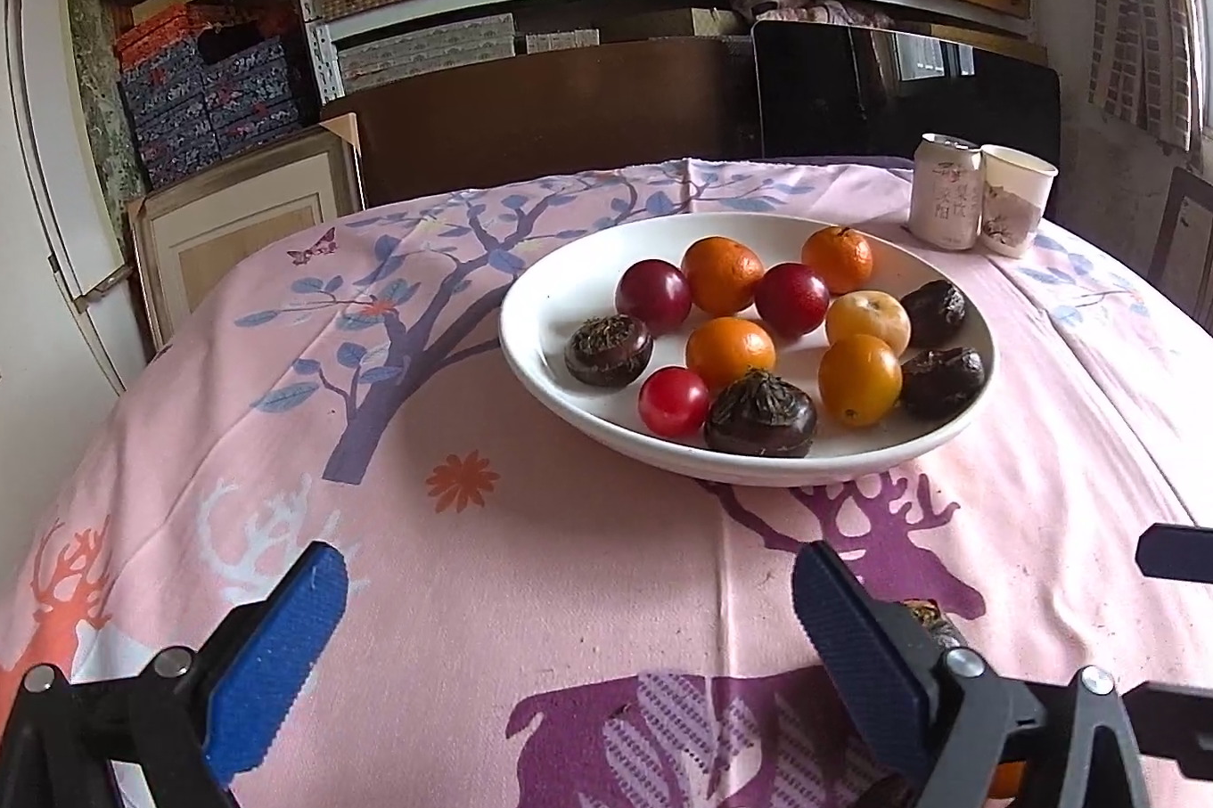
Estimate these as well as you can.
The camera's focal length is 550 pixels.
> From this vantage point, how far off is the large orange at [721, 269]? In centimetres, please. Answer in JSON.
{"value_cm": 27.6}
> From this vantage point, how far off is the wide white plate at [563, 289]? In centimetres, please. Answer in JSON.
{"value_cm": 32.1}
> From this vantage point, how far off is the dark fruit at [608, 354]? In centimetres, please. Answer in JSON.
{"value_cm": 24.4}
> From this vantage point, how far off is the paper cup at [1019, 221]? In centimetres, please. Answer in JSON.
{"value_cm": 31.9}
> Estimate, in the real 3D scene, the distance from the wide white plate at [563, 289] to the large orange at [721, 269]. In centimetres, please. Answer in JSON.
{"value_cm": 9.5}
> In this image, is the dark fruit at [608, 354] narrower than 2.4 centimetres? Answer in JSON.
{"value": false}
